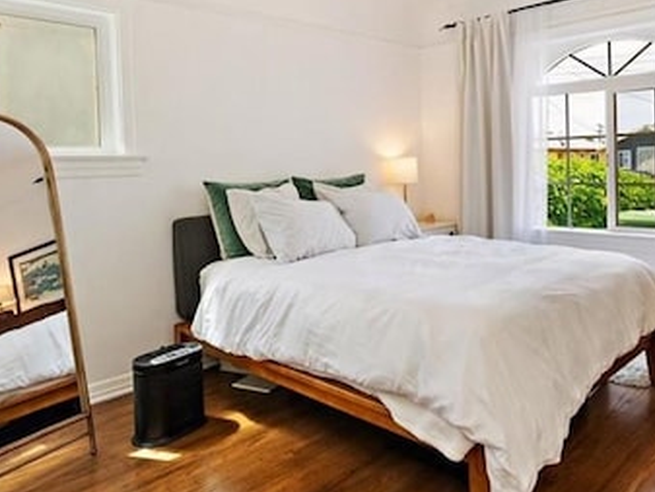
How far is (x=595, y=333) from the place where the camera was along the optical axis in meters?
2.19

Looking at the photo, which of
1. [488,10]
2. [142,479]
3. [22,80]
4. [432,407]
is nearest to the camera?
[432,407]

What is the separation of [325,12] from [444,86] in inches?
47.4

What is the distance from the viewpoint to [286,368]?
2.71 meters

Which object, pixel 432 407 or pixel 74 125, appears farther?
pixel 74 125

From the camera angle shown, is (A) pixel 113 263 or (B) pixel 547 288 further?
(A) pixel 113 263

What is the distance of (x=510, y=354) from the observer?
1.87 m

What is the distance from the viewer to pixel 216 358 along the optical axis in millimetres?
3626

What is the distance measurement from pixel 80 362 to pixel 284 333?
3.14 feet

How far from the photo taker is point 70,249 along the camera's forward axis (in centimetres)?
326

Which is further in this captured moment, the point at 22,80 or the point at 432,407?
the point at 22,80

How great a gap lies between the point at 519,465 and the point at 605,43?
10.1 ft

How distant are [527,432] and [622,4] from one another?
2951mm

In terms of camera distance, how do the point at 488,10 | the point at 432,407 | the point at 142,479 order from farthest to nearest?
the point at 488,10 → the point at 142,479 → the point at 432,407

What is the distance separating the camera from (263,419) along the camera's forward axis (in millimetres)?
2985

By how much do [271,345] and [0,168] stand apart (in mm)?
1405

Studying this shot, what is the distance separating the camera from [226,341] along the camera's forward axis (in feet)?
9.96

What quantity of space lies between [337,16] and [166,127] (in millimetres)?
1601

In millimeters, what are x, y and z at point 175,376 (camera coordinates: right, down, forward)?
(-671, 584, 2841)

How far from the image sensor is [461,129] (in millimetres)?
4322

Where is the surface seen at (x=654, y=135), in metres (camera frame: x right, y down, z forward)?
(2.22, -0.74, 3.45)

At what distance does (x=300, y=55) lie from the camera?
4.03 metres

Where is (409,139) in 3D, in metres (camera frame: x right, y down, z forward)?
(0.73, -0.94, 4.77)
